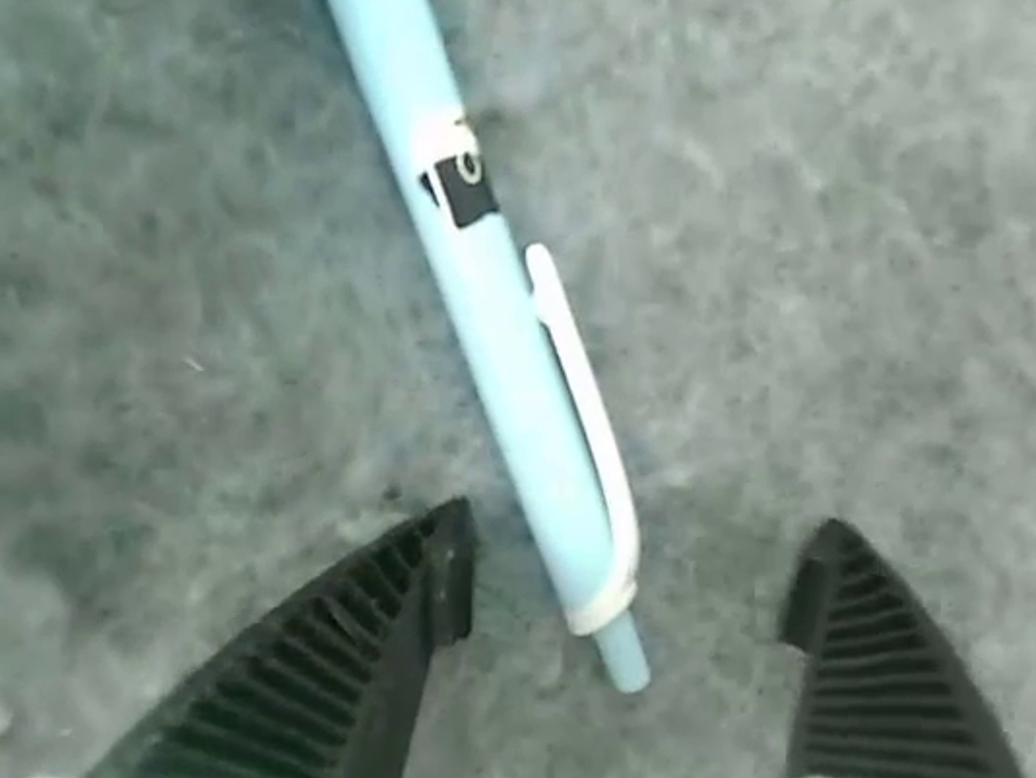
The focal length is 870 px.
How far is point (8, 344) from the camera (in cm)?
11.7
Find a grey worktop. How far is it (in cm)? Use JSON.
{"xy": [895, 158], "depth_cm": 13.3}
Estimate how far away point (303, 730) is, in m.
0.090
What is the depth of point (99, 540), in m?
0.121
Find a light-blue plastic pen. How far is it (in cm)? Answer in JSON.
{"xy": [470, 255], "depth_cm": 11.6}
